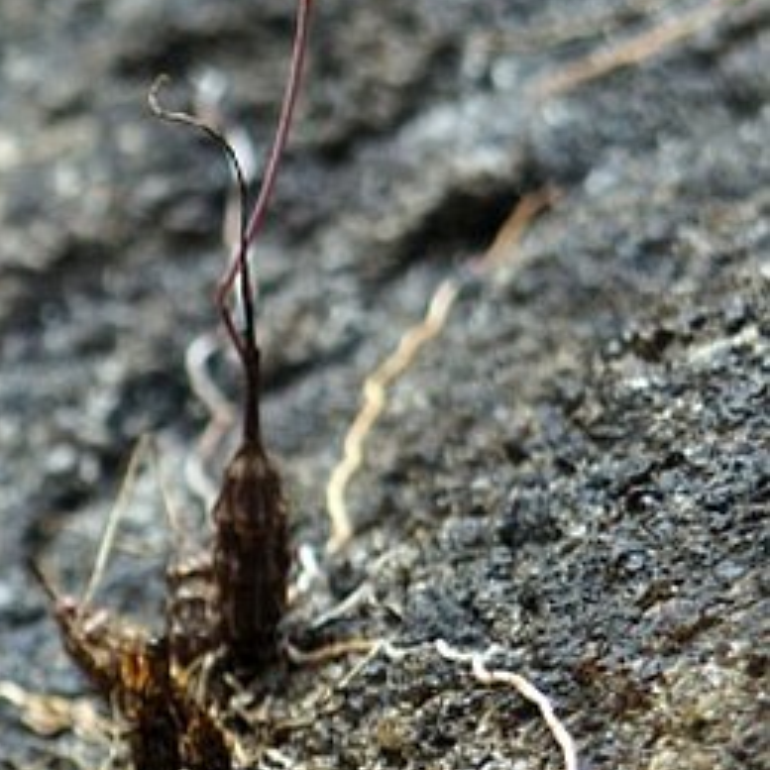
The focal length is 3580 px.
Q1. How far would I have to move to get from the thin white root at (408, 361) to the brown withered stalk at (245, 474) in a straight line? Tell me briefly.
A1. Just about 6.8 centimetres.

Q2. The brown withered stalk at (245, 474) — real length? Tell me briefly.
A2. About 6.5 centimetres, I think.

